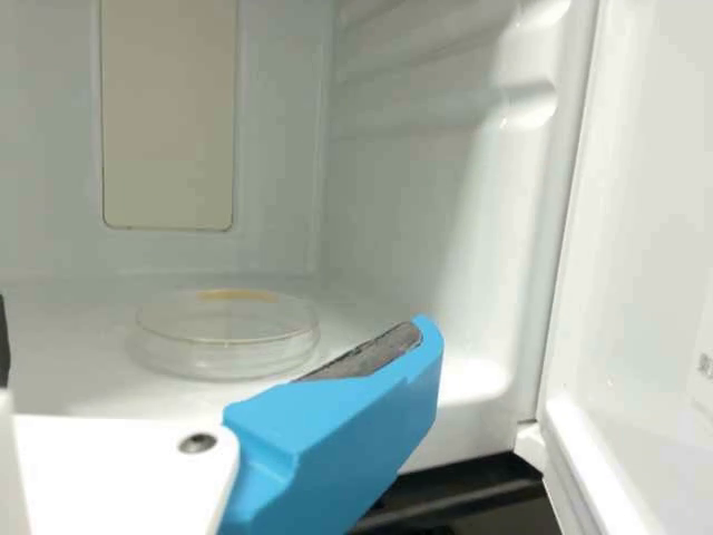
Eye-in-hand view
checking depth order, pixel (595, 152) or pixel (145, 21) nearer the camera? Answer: pixel (595, 152)
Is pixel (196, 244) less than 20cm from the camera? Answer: no
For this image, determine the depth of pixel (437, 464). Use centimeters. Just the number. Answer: 22.5
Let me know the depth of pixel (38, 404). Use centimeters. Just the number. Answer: 20.7
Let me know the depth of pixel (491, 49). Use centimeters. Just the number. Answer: 25.4
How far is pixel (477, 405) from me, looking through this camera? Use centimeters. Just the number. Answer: 23.0
